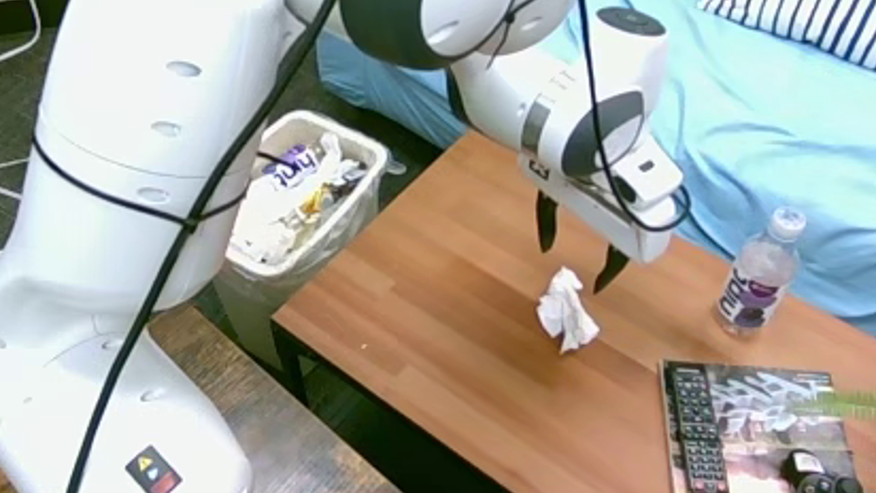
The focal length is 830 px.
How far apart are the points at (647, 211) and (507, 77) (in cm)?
20.8
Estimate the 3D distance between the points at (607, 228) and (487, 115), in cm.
21.6
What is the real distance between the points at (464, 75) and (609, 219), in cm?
24.9
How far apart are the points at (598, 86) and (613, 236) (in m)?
0.221
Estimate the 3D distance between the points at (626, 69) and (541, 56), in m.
0.079
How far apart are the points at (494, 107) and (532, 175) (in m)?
0.218
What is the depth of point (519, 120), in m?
0.754
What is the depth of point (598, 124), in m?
0.724
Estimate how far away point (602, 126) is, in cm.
72.5
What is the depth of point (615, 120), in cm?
73.0
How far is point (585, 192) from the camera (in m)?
0.902
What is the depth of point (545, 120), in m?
0.737
